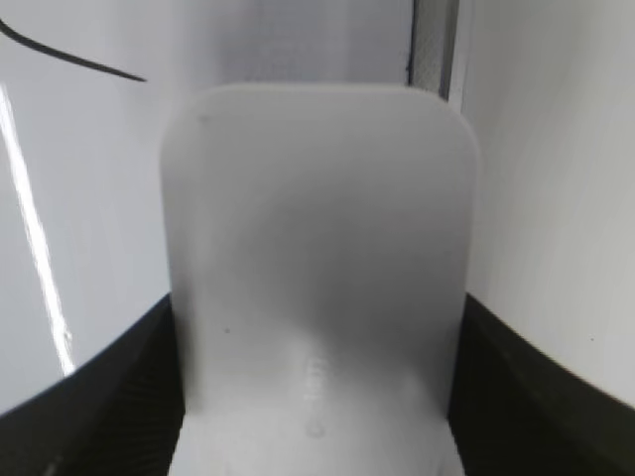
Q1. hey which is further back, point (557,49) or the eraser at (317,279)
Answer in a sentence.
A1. My answer is point (557,49).

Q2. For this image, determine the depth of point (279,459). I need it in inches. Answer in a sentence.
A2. It's about 4.9 inches away.

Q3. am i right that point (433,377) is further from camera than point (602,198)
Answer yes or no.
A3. no

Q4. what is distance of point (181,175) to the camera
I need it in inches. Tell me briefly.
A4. Roughly 4.1 inches.

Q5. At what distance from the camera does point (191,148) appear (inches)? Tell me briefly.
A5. About 4.0 inches from the camera.

